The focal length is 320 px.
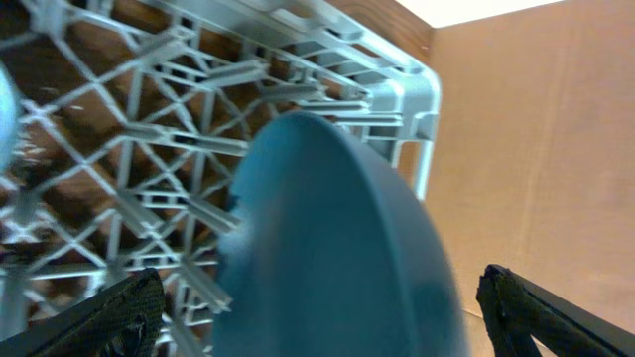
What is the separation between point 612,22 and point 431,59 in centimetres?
21.0

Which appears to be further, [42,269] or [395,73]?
[395,73]

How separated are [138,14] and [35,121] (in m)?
0.099

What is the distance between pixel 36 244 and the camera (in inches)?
8.19

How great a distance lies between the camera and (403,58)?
0.305m

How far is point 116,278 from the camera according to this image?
239 millimetres

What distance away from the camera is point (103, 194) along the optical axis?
0.229m

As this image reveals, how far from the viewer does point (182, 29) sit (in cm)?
24.2

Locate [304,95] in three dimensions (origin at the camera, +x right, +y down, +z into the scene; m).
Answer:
(-0.009, -0.074, 0.292)

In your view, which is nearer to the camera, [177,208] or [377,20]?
[177,208]

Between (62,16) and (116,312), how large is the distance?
206mm

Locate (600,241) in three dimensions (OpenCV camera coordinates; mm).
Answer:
(306, 69, 340)

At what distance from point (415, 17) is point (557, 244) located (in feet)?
1.167

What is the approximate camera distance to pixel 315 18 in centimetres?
24.2

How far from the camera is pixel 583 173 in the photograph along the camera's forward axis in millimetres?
354

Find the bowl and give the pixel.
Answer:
[337, 249]

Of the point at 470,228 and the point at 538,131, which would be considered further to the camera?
the point at 470,228

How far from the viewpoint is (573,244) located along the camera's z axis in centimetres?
35.8
